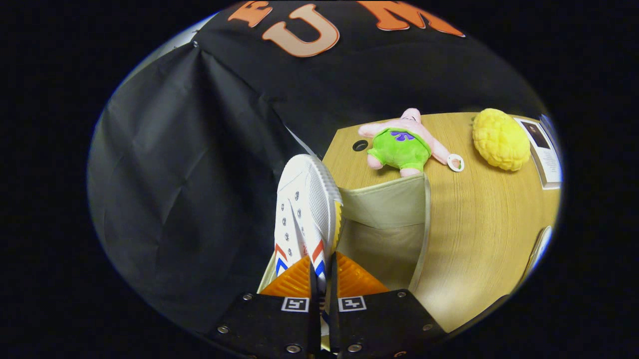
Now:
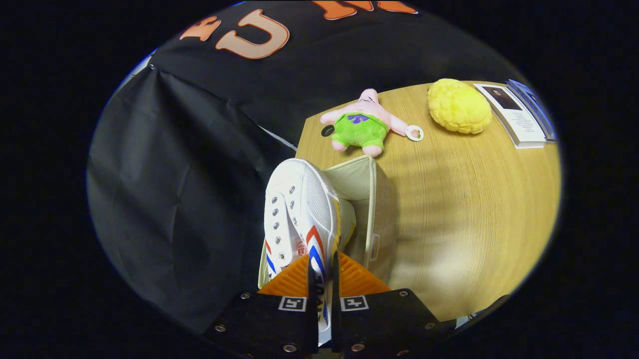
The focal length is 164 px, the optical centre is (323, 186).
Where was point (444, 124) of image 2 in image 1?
[488, 157]
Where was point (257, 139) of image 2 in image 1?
[282, 140]
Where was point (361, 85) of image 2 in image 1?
[400, 104]
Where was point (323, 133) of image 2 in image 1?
[355, 148]
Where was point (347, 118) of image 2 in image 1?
[390, 133]
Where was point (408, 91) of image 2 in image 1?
[450, 117]
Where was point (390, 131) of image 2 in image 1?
[431, 157]
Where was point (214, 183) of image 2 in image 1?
[225, 176]
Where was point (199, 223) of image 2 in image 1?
[198, 213]
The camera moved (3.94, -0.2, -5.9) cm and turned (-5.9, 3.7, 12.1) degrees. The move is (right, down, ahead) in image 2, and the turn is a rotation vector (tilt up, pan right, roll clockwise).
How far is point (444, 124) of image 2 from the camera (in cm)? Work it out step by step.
Same point in image 1: (488, 157)
Lens distortion: too large to triangulate
Estimated depth ≈ 28.4 cm
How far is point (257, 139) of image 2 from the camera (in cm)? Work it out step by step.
Same point in image 1: (282, 140)
Lens distortion: too large to triangulate
Estimated depth ≈ 93.6 cm
